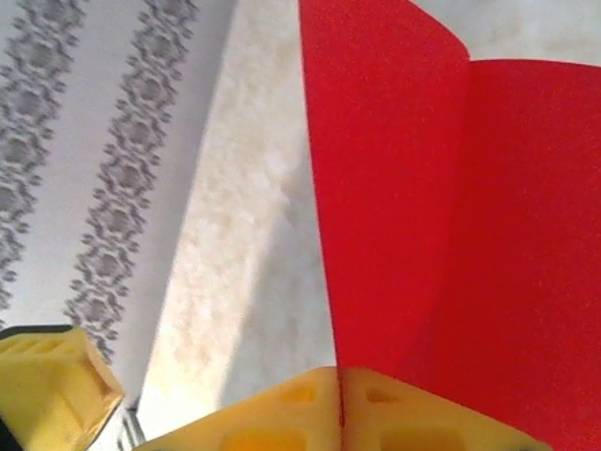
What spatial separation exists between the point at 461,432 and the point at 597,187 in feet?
0.48

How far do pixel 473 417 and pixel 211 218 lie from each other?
1.743 ft

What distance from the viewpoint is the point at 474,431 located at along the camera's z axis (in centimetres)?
6.9

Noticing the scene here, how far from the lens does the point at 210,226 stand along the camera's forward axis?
23.19 inches

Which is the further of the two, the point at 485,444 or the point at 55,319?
the point at 55,319

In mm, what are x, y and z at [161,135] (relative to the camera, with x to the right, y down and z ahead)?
(-187, -122, 730)

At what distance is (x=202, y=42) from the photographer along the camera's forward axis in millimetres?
740

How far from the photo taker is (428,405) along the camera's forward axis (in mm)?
77

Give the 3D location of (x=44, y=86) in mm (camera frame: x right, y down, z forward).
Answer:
(-314, -171, 666)

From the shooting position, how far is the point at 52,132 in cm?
67.5

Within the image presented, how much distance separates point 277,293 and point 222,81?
0.35m

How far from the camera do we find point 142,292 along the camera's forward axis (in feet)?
2.42

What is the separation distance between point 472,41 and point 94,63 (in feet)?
1.84

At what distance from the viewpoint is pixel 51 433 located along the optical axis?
20.4 centimetres

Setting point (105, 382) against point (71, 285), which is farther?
point (71, 285)

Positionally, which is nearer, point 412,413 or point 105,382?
point 412,413

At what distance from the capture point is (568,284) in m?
0.18

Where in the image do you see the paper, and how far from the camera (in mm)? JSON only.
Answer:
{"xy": [553, 244], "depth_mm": 187}
